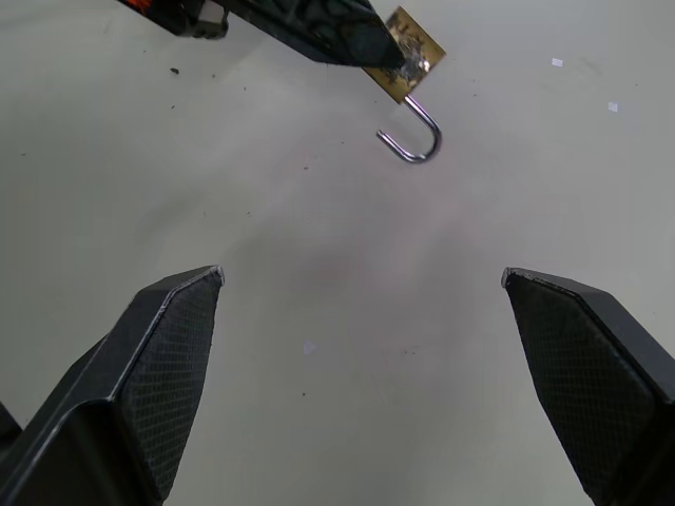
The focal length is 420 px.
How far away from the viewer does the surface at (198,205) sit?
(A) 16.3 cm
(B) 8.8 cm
A
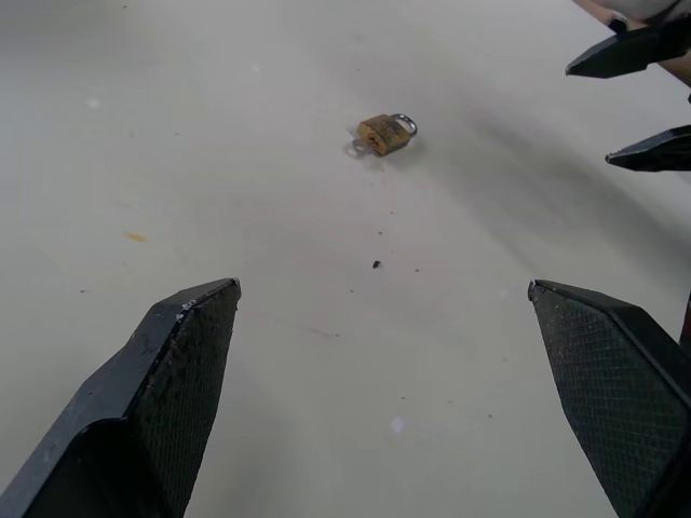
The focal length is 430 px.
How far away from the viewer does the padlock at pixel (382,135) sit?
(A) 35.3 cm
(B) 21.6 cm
B
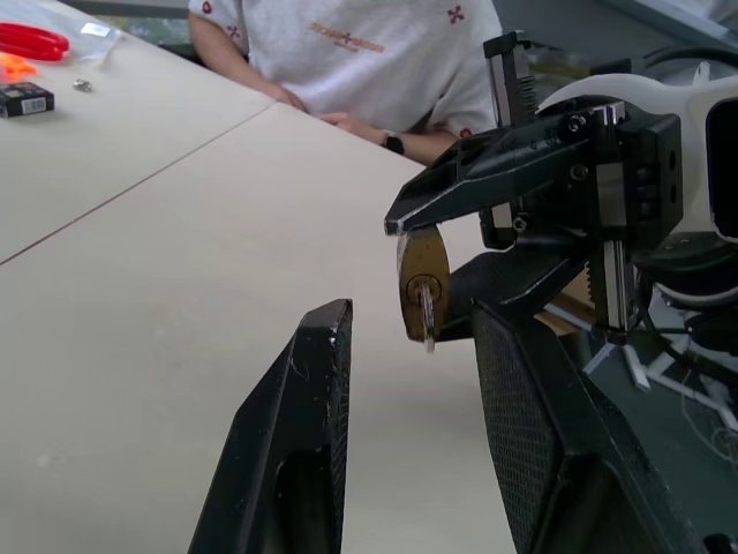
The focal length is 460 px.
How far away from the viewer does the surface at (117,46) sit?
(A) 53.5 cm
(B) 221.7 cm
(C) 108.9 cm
A
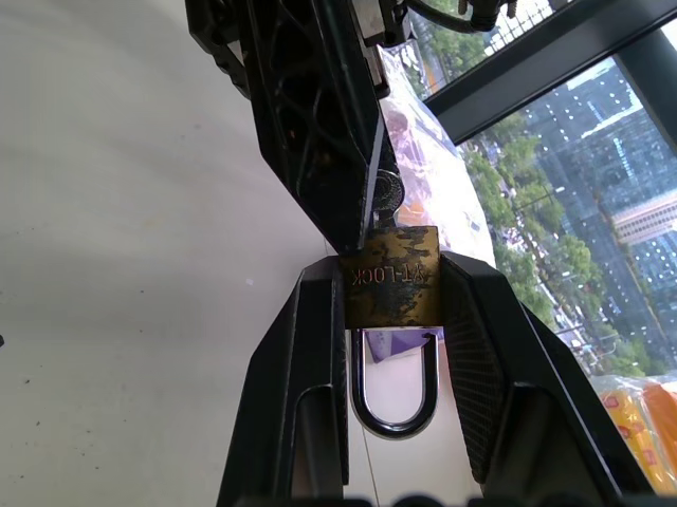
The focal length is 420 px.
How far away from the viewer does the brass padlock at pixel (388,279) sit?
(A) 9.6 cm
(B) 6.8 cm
A
